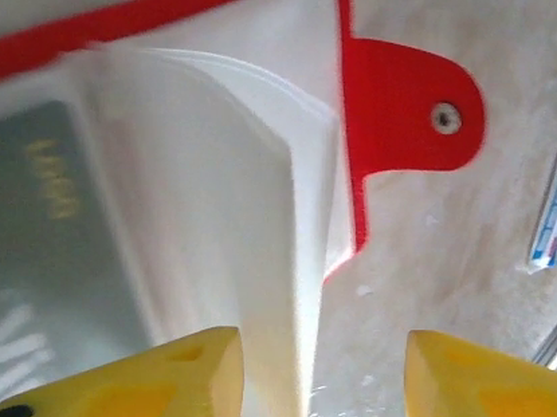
Input: how far do my fingers have to go to hit the red cover near (396, 83), each way
Reply in plain English.
Output: 0.021 m right, 0.024 m up and 0.082 m forward.
